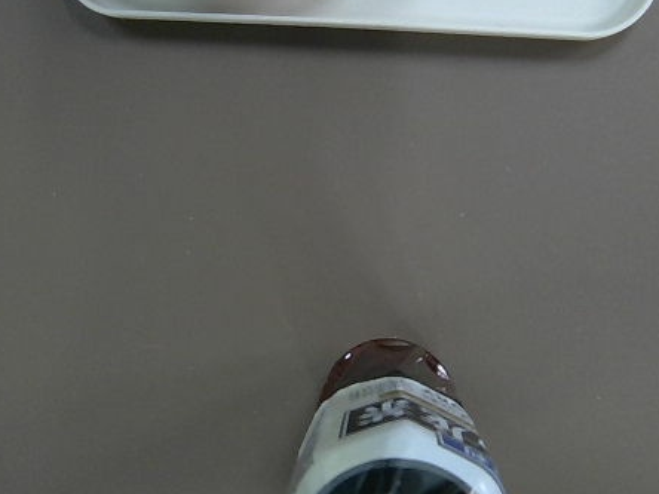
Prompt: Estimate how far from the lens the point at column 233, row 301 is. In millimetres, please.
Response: 358 mm

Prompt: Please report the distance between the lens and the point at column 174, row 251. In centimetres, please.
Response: 36.1 cm

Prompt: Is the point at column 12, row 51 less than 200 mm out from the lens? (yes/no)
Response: no

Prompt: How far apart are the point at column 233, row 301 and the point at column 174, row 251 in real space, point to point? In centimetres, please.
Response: 4.1 cm

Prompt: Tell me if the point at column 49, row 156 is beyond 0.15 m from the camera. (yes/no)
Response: yes

